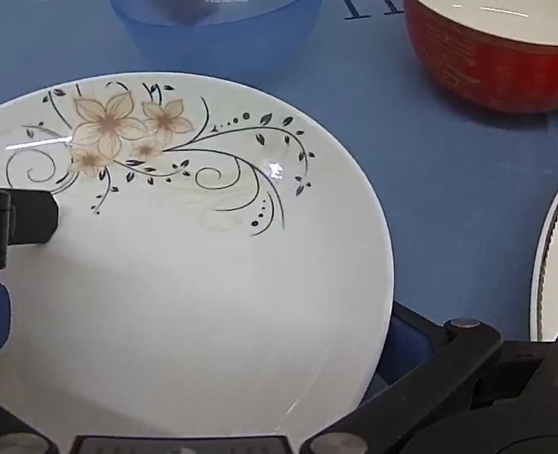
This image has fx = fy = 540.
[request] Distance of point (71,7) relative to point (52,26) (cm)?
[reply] 2.2
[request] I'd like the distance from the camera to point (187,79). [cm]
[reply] 18.2
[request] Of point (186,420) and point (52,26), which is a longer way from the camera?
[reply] point (52,26)
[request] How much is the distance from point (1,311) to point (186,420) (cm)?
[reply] 5.5
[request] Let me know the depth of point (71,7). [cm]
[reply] 31.3
